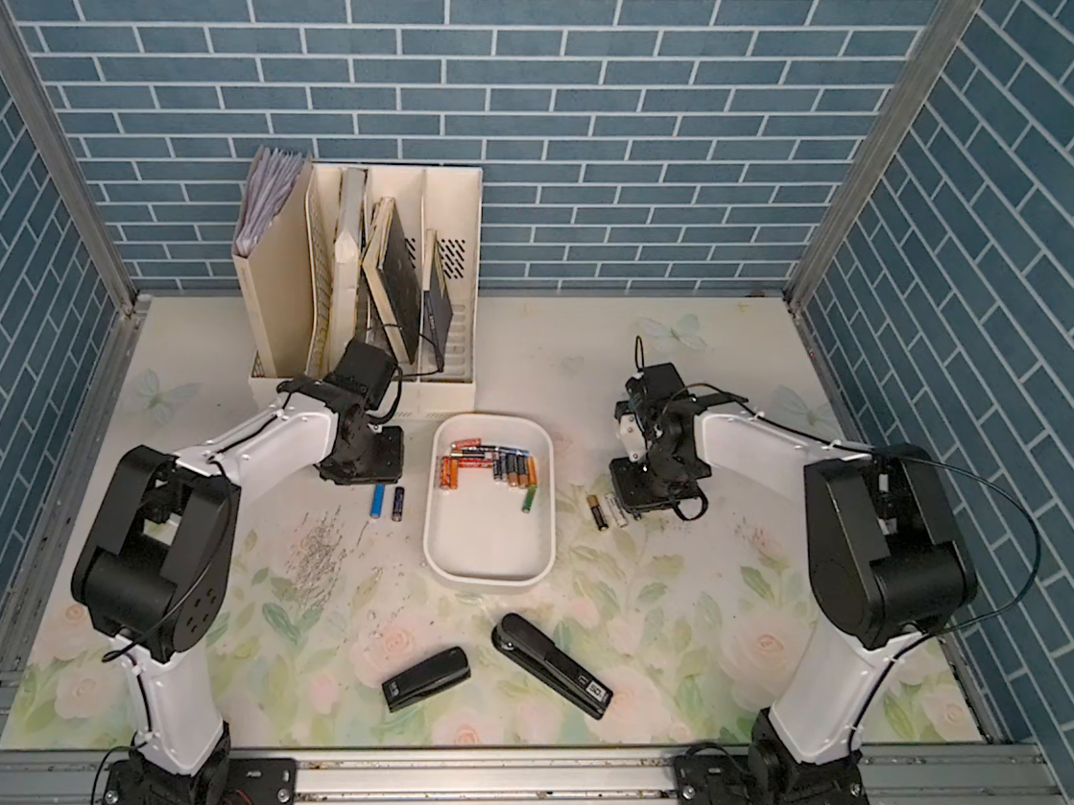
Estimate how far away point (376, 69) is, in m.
0.95
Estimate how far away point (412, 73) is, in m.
0.96
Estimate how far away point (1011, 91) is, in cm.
82.0
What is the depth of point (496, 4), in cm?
88.9
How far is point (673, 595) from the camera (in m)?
0.90
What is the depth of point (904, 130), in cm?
99.8
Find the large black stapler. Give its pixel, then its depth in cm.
(556, 667), 80.8 cm
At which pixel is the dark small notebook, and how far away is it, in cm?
(441, 309), 118.8 cm
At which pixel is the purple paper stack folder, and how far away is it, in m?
(274, 177), 0.958 m
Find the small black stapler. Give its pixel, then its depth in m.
(420, 681), 0.795 m
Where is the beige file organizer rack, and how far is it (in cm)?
(386, 259), 97.4 cm
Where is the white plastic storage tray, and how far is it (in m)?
(494, 541), 0.946 m
